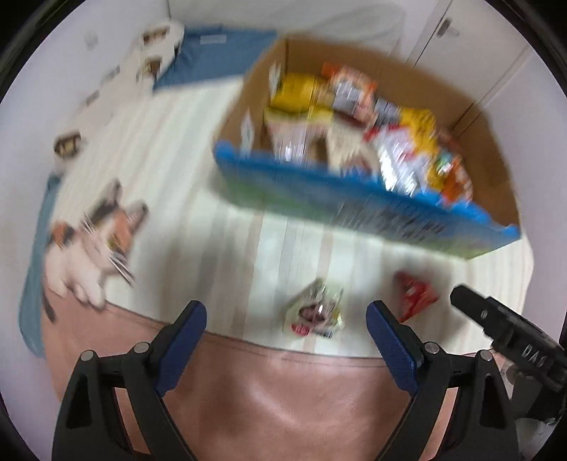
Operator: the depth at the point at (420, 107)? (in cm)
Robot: about 25.1 cm
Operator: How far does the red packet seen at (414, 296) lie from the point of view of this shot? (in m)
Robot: about 0.204 m
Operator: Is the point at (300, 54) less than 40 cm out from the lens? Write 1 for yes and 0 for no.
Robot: 1
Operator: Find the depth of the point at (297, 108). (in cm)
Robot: about 23.7 cm
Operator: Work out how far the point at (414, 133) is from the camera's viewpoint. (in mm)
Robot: about 245 mm
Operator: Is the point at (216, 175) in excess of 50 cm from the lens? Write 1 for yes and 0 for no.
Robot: 0
